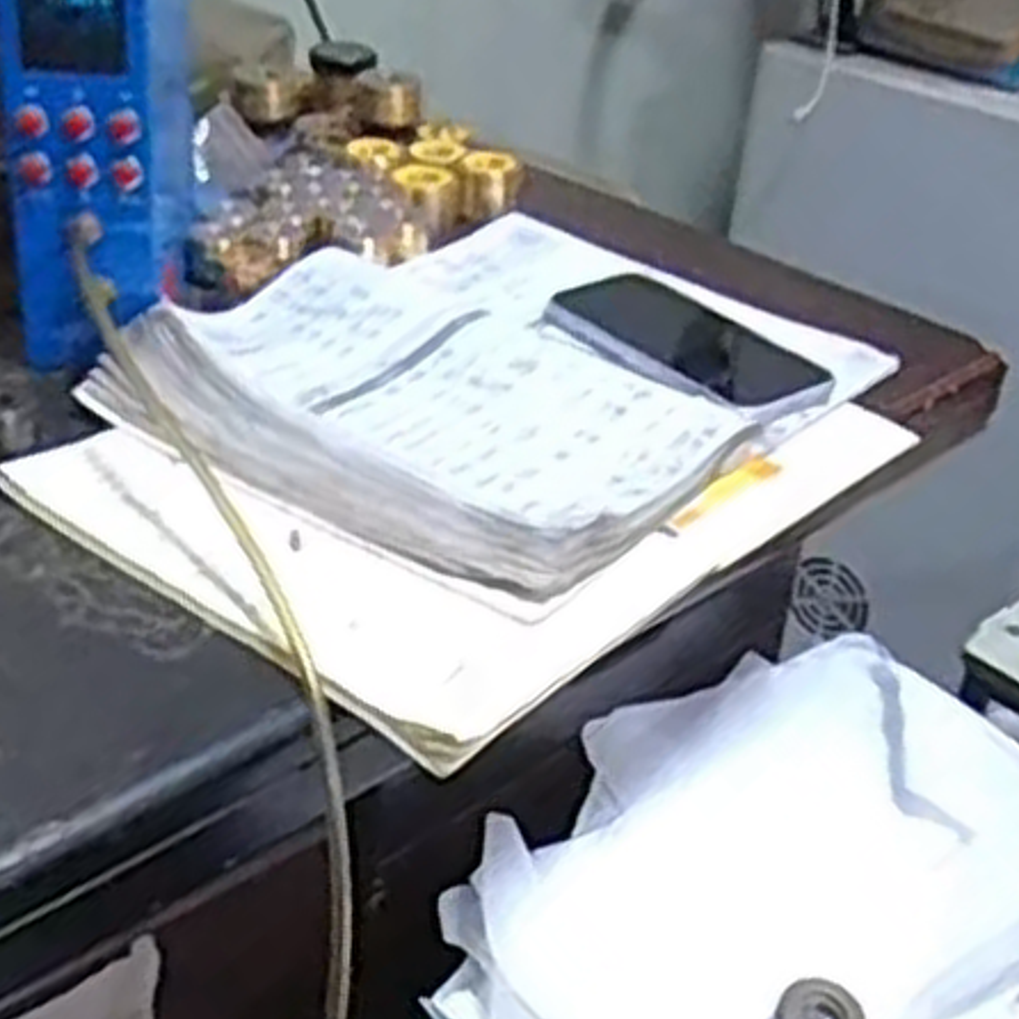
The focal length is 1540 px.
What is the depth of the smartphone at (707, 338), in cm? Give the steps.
Opposite edges: (569, 289), (818, 403)
Physical size across the line of sight ~ 14.2 cm
Size in the image = sqrt((818 - 569)**2 + (403 - 289)**2) = 274 px
Distance from the camera = focal length * physical size / size in the image = 1540 * 14.2 / 274 = 79.8 cm
